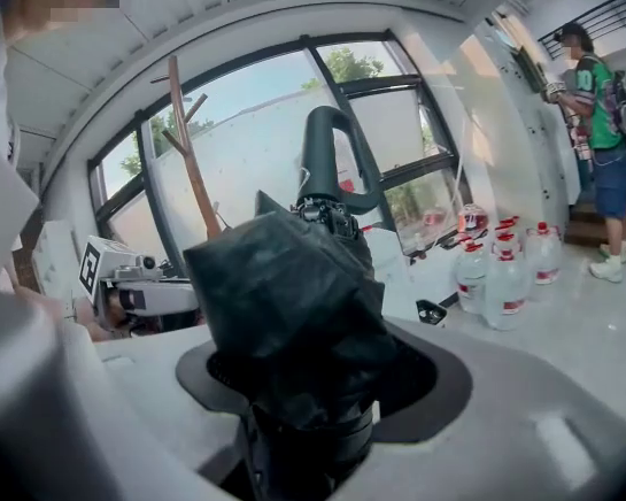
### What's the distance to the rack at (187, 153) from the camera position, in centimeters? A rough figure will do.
35 centimeters

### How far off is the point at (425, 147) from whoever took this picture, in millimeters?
1270 millimeters

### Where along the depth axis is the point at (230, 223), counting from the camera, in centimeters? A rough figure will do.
128 centimeters

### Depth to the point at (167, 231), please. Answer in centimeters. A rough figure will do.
120 centimeters

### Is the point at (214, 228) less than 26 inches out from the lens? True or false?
true

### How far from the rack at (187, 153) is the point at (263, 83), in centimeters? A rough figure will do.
137 centimeters

